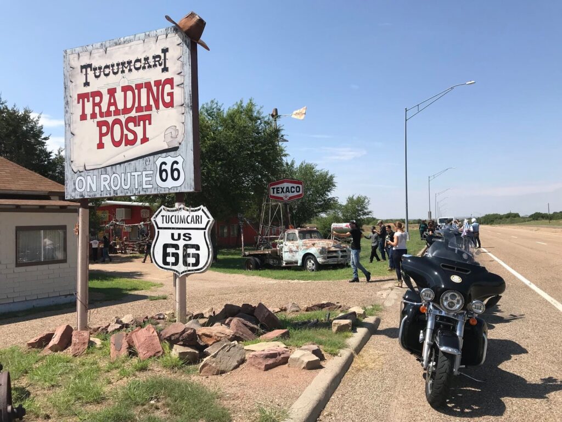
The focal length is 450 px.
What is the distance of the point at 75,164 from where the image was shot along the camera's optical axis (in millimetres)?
7316

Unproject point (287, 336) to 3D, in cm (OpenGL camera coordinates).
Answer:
(10, -176, -625)

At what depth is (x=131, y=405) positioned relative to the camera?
404 centimetres

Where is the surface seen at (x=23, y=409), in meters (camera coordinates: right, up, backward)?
(-2.09, -1.61, -3.62)

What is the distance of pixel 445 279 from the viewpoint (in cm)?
431

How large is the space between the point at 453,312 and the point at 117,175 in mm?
5286

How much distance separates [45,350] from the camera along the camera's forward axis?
19.8 feet

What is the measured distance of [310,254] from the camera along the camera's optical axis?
17844 mm

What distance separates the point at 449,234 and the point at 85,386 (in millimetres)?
4649

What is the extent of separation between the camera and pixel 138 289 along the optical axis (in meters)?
14.0

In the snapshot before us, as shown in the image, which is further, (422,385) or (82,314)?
(82,314)

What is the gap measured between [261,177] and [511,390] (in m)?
21.4

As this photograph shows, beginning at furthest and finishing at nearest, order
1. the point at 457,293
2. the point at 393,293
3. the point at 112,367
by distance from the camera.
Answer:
1. the point at 393,293
2. the point at 112,367
3. the point at 457,293

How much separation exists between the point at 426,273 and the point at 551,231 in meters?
59.1

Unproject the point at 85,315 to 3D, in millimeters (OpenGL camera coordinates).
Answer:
(-3129, -1668, -7152)

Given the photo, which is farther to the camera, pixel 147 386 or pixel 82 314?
pixel 82 314

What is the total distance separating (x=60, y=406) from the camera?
4.07 meters

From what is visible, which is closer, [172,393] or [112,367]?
[172,393]

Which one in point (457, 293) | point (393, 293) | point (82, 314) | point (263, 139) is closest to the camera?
point (457, 293)

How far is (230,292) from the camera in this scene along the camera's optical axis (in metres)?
12.3

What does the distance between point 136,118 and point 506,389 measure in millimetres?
6056

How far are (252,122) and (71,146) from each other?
61.1 ft

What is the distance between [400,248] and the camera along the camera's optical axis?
1224 centimetres
